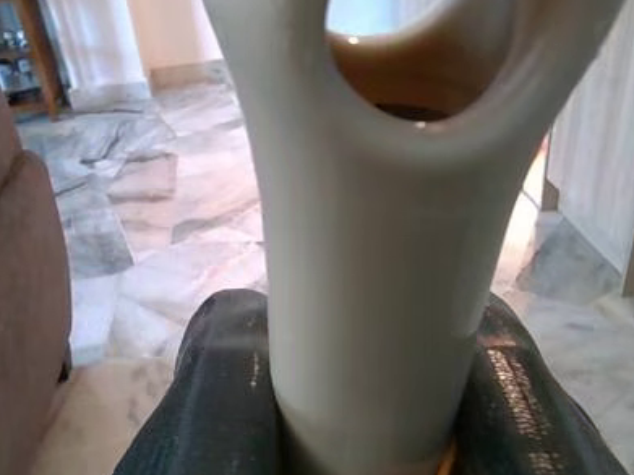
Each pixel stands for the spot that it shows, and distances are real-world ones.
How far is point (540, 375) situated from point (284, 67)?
44 millimetres

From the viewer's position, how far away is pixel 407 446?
6.4 cm

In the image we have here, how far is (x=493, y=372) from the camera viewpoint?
71 millimetres

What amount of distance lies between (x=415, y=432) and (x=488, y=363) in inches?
0.55

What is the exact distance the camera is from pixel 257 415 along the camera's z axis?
0.064 metres

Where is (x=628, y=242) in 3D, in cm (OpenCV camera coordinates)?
(63.0, 1.1, 135.1)

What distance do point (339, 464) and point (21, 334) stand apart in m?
0.982

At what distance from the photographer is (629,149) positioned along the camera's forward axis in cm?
132.9

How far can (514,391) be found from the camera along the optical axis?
0.069 m

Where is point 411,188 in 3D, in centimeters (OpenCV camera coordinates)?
(1.0, -0.5, 7.0)

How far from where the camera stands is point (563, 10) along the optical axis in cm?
6.9

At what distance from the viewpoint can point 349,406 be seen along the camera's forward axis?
61 mm

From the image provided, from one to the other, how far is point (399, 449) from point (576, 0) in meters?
0.048

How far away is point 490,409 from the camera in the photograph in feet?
0.220

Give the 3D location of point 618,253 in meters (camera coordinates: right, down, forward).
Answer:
(0.639, 0.035, 1.411)

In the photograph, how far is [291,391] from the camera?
6.3 cm
